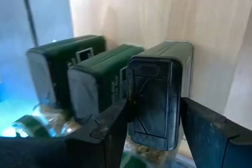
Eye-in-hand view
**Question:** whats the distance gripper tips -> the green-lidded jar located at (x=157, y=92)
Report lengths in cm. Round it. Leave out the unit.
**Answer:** 2

